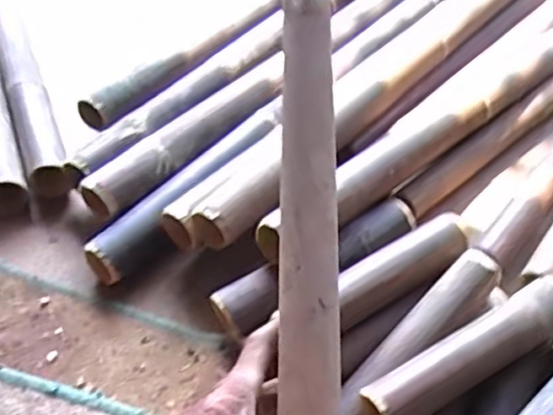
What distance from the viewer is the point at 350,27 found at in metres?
1.18

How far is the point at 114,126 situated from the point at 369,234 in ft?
1.37

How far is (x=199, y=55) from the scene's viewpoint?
1096 millimetres

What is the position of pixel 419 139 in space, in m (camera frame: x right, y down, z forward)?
(0.197, -0.093, 0.878)

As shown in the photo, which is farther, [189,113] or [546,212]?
[189,113]

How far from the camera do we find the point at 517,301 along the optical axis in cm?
69.5

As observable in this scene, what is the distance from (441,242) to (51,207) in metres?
0.56

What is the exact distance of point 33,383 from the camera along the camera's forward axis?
29.06 inches

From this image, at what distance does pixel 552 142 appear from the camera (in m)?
0.99

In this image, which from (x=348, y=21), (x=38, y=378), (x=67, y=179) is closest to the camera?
(x=38, y=378)

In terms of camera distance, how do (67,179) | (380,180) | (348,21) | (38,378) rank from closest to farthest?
(38,378), (380,180), (67,179), (348,21)

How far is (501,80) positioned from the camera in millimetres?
997

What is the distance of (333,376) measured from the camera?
481mm

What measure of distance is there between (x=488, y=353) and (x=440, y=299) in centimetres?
8.8

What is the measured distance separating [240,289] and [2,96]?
1.694 feet

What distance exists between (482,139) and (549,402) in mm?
459

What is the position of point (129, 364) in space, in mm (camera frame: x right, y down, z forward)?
(-173, 187, 758)

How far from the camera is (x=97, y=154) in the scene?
89.4 centimetres

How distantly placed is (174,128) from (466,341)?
514 mm

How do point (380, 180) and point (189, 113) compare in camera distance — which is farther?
point (189, 113)

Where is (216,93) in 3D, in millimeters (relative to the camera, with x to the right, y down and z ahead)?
(-93, -177, 1023)

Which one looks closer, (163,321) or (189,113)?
(163,321)

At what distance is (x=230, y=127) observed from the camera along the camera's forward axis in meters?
0.97
